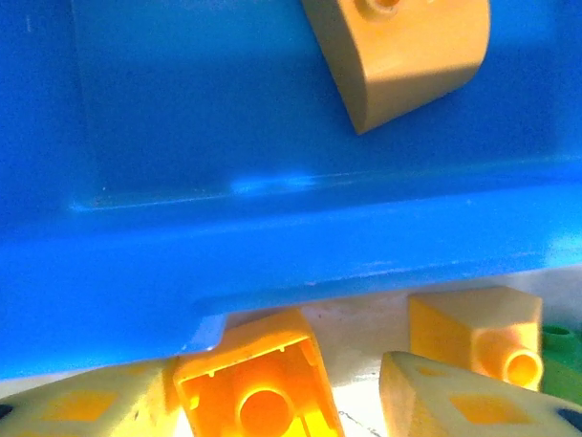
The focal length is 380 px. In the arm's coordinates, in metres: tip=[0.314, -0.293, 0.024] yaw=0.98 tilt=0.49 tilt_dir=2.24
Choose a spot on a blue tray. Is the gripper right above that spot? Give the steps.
Blue tray: pixel (175, 176)
Going straight down, the gripper lands at: (280, 346)
Error right in the picture ~ -0.026 m
Error up in the picture ~ 0.043 m
Picture right, in the arm's axes = (cos(yaw), sin(yaw)) = (cos(0.98), sin(0.98)) = (0.557, 0.830)
Picture up, in the arm's axes = (-sin(yaw), cos(yaw)) = (-0.830, 0.557)
Move = error right * picture right + error up * picture up = -0.026 * (0.557, 0.830) + 0.043 * (-0.830, 0.557) = (-0.050, 0.002) m
New position = tip + move = (0.314, -0.293) + (-0.050, 0.002) = (0.264, -0.291) m
Distance to move = sqrt((-0.050)**2 + 0.002**2) = 0.050 m
Lined up (within 0.02 m)? 0.050 >= 0.02, so no
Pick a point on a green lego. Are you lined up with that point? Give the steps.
Green lego: pixel (561, 344)
Going straight down, the gripper lands at: (280, 346)
Error right in the picture ~ 0.079 m
Error up in the picture ~ -0.003 m
Picture right, in the arm's axes = (cos(yaw), sin(yaw)) = (cos(0.98), sin(0.98)) = (0.557, 0.830)
Picture up, in the arm's axes = (-sin(yaw), cos(yaw)) = (-0.830, 0.557)
Move = error right * picture right + error up * picture up = 0.079 * (0.557, 0.830) + (-0.003) * (-0.830, 0.557) = (0.046, 0.064) m
New position = tip + move = (0.314, -0.293) + (0.046, 0.064) = (0.360, -0.229) m
Distance to move = sqrt(0.046**2 + 0.064**2) = 0.079 m
Lined up (within 0.02 m)? 0.079 >= 0.02, so no
